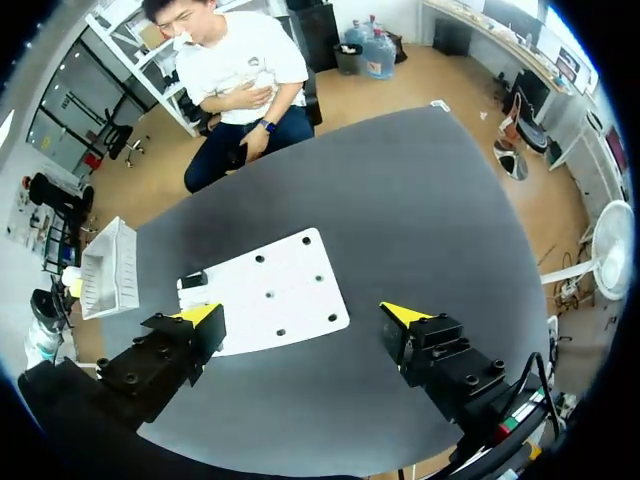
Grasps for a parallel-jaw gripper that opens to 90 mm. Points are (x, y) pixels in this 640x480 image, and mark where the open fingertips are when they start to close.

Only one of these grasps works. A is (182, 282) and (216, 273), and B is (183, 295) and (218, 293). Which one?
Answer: A

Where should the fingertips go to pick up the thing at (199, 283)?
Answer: [[197, 271], [200, 293]]

